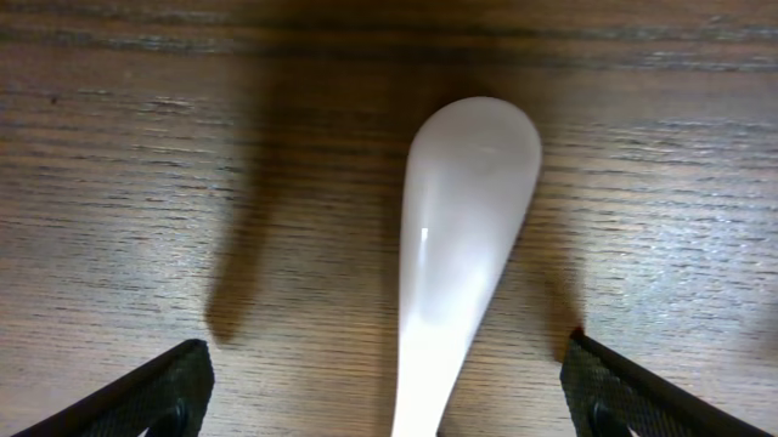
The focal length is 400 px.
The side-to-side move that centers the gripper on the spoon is 0.6 in to the right.
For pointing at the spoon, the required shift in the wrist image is up.
